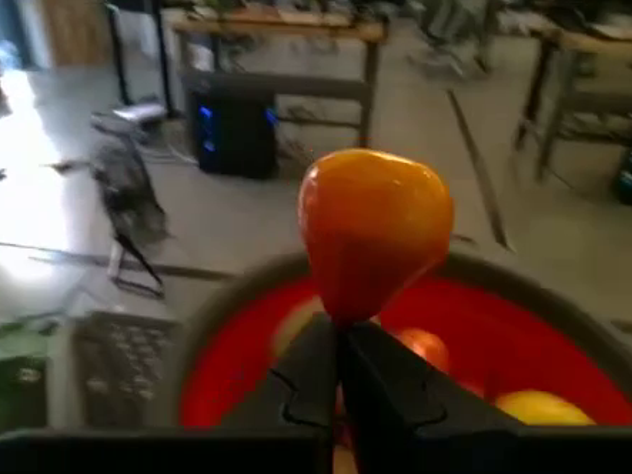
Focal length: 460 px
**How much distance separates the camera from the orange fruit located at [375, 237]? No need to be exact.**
9cm

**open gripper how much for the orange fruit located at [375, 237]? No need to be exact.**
3cm

